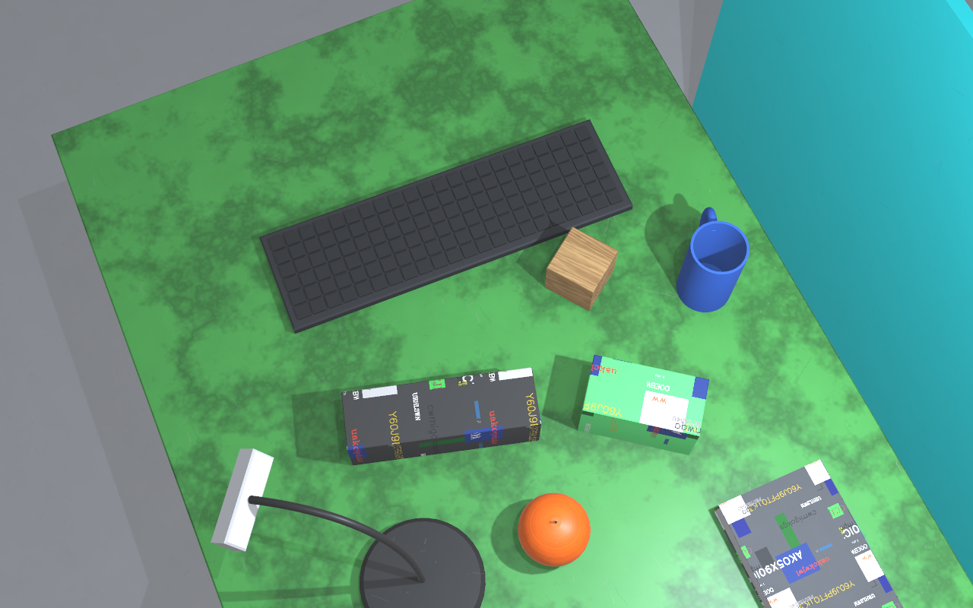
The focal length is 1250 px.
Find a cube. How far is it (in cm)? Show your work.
Position in the image: (581, 268)
Opposite edges: (564, 297), (595, 239)
Size in pixels = √((595 - 564)² + (297 - 239)²) = 66 px
Real size ≈ 7.7 cm
Depth = focal length × real size / size in pixels = 1250 × 7.7 / 66 = 145.8 cm
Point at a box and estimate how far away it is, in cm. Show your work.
Position in the image: (441, 416)
Opposite edges: (345, 429), (537, 403)
Size in pixels = √((537 - 345)² + (429 - 403)²) = 194 px
Real size ≈ 21.1 cm
Depth = focal length × real size / size in pixels = 1250 × 21.1 / 194 = 136.0 cm
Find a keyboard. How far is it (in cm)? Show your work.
Position in the image: (443, 225)
Opposite edges: (277, 285), (610, 162)
Size in pixels = √((610 - 277)² + (285 - 162)²) = 355 px
Real size ≈ 43.2 cm
Depth = focal length × real size / size in pixels = 1250 × 43.2 / 355 = 152.1 cm
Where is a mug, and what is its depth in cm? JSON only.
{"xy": [716, 255], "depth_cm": 146.7}
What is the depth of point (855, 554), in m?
1.335
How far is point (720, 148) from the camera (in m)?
2.273
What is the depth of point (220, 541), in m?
1.121
